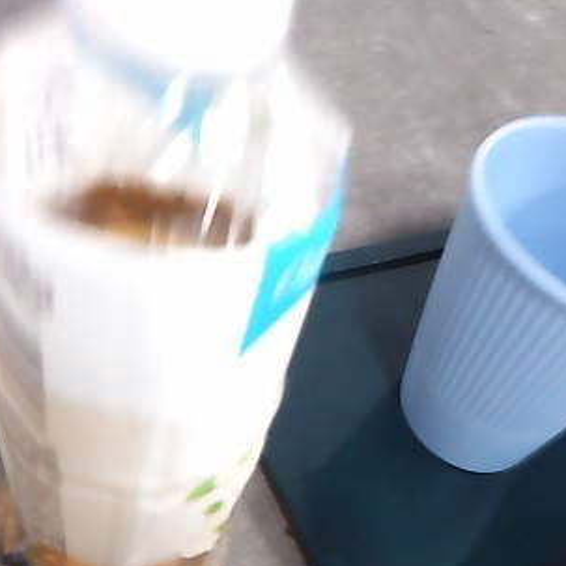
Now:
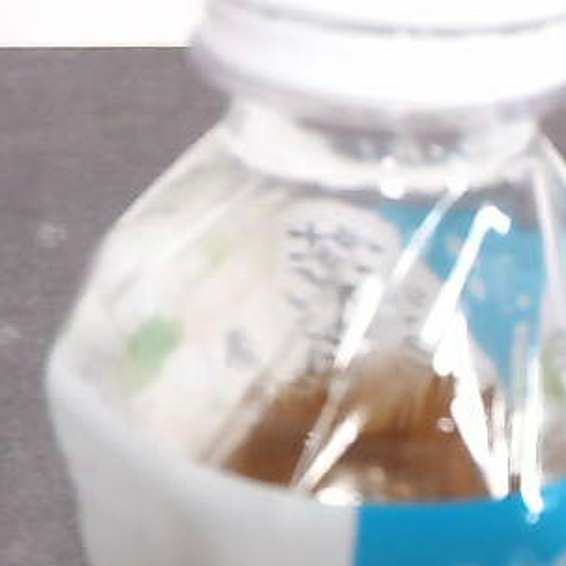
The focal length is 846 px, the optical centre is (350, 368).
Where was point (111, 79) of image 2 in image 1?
out of view
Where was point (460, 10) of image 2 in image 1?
out of view
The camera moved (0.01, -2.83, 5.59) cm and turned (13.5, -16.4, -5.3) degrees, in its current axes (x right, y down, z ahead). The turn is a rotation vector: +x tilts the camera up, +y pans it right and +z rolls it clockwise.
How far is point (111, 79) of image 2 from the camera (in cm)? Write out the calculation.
In image 1: out of view, so can't triangulate
Depth by eye ≈ 54.5 cm
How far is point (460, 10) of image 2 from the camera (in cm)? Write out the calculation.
In image 1: out of view, so can't triangulate
Depth by eye ≈ 24.5 cm
